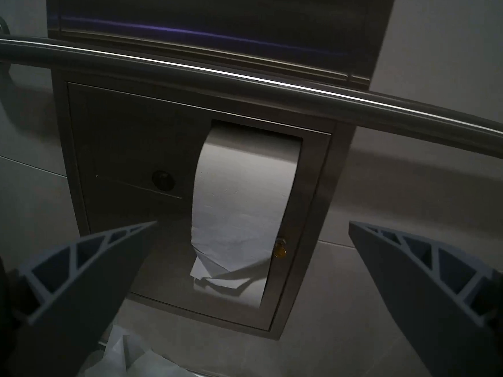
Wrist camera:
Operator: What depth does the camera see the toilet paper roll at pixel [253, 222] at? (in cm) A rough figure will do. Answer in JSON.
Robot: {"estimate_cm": 35}
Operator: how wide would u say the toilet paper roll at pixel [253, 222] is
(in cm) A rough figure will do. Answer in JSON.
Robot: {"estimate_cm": 12}
